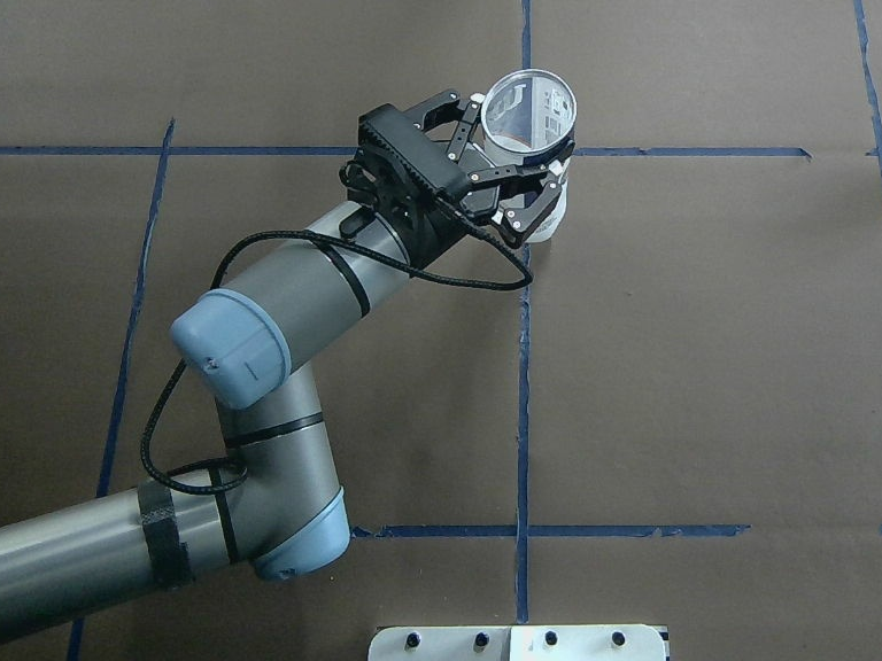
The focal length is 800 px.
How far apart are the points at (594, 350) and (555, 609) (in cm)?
24.5
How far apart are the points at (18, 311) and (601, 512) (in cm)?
62.5
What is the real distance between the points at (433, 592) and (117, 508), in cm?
29.7
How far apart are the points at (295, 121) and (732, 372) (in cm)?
55.0
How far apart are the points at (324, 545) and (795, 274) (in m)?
0.535
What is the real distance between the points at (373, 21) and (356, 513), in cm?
55.7
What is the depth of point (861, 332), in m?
0.826
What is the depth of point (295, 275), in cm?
52.9
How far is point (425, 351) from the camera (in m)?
0.817
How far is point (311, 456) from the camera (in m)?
0.607
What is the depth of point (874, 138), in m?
0.902
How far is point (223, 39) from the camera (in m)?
0.943
